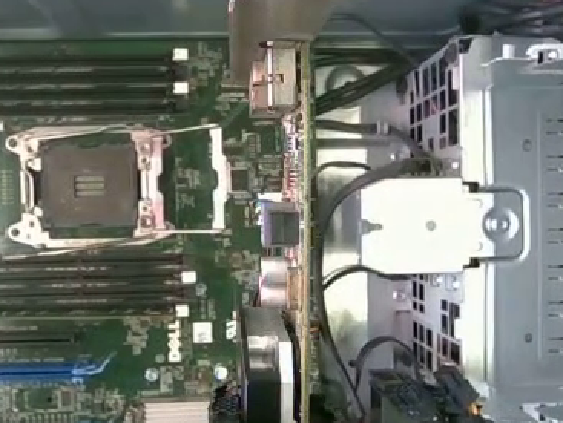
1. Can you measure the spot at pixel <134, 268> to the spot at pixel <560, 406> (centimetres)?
24.7
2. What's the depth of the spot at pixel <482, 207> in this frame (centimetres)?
31.6
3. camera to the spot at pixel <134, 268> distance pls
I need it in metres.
0.375
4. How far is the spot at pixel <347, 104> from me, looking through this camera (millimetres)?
411
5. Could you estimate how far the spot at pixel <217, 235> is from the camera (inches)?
15.0
